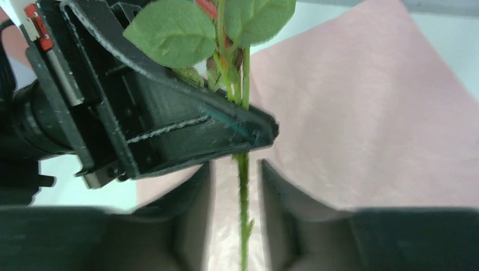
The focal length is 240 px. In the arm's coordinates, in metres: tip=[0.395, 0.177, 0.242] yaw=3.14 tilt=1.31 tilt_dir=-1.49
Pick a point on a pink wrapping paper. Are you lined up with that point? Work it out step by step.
Pink wrapping paper: pixel (358, 87)
Going straight down, the gripper lands at: (235, 163)
Gap right in the picture: about 0.124 m
Gap up in the picture: about 0.170 m
Picture right, in the arm's axes = (cos(yaw), sin(yaw)) = (cos(3.14), sin(3.14)) = (-1.000, 0.002)
Picture up, in the arm's axes = (-sin(yaw), cos(yaw)) = (-0.002, -1.000)
Move = gap right * picture right + gap up * picture up = 0.124 * (-1.000, 0.002) + 0.170 * (-0.002, -1.000) = (-0.124, -0.170) m
New position = tip + move = (0.395, 0.177) + (-0.124, -0.170) = (0.271, 0.007) m
Distance to move = sqrt((-0.124)^2 + (-0.170)^2) = 0.210 m
Lined up (within 0.02 m)? 0.210 >= 0.02, so no
